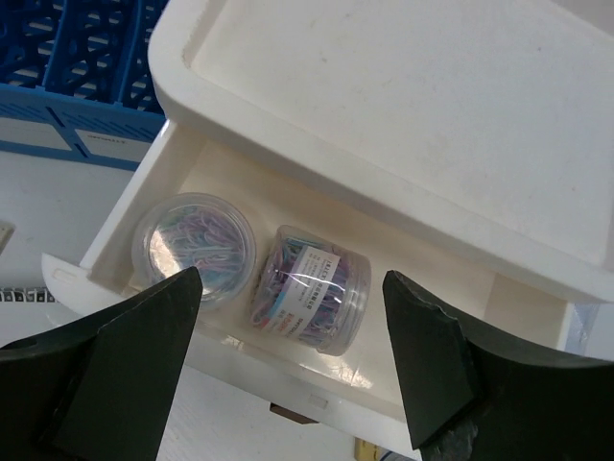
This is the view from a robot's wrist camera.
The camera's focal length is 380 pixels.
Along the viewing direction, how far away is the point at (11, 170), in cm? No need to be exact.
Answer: The depth is 36 cm.
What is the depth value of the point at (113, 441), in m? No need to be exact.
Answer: Around 0.08 m.
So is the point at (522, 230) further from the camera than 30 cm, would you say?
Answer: no
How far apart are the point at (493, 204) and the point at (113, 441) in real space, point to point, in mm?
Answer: approx 189 mm
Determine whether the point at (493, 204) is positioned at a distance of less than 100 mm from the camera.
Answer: no
